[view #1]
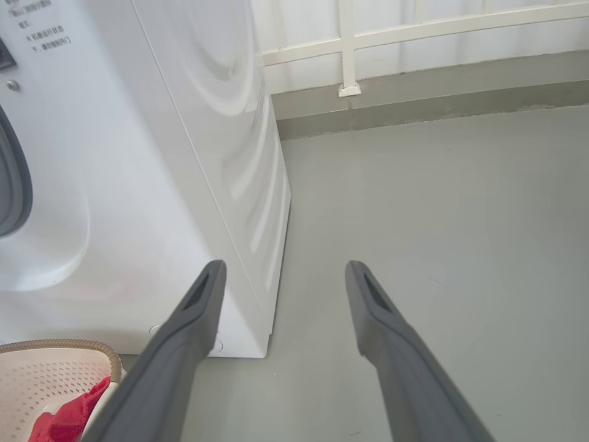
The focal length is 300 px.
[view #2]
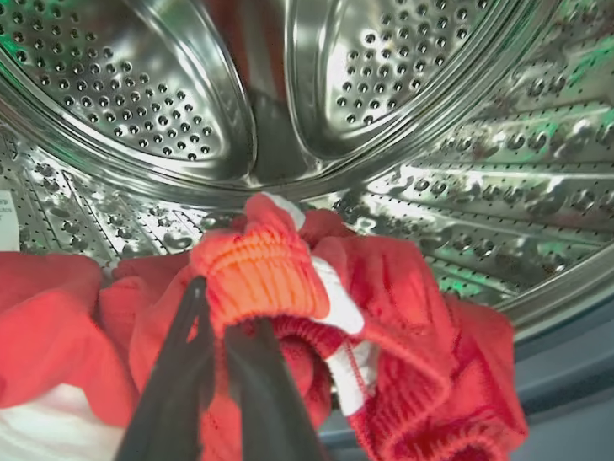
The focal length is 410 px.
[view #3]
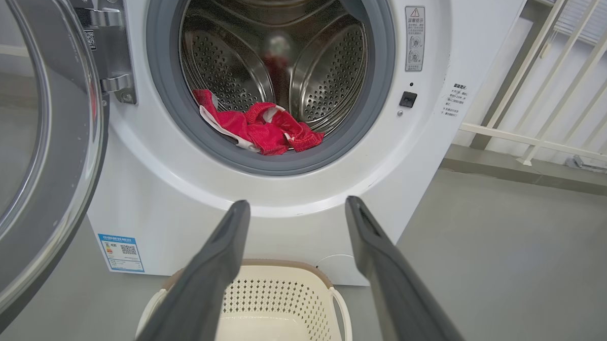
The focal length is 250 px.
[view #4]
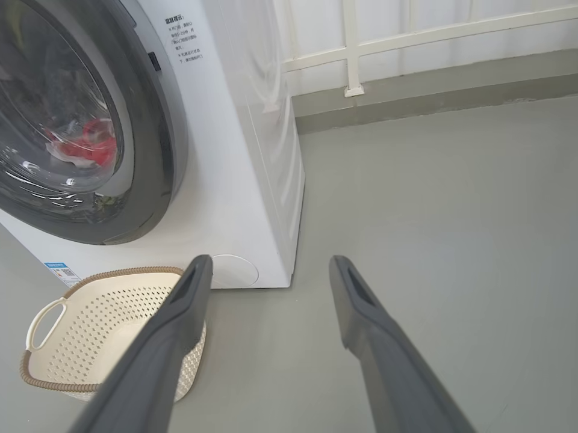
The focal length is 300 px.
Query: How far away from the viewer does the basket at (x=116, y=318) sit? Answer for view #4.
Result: 59.3 centimetres
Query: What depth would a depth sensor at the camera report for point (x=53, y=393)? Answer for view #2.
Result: 14.1 centimetres
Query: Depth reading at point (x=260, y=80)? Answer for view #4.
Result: 44.4 centimetres
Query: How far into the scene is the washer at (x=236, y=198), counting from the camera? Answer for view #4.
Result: 43.5 centimetres
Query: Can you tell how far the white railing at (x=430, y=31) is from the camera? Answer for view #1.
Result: 82.6 centimetres
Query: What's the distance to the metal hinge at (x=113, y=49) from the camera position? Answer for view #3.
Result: 27.8 centimetres
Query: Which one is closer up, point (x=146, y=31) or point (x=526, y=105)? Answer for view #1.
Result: point (x=146, y=31)
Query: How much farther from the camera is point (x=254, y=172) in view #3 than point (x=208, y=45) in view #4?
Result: 10.1 centimetres
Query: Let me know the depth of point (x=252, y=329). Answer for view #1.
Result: 38.6 centimetres
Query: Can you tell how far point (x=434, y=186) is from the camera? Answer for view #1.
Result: 67.3 centimetres
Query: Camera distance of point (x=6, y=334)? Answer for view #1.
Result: 46.9 centimetres
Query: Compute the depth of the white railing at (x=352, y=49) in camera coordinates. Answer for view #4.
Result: 98.1 centimetres
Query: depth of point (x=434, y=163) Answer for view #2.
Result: 37.9 centimetres
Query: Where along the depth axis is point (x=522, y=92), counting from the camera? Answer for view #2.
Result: 33.4 centimetres
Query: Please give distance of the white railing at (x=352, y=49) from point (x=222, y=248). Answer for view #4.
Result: 83.1 centimetres
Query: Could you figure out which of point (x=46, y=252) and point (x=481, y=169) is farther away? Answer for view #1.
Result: point (x=481, y=169)
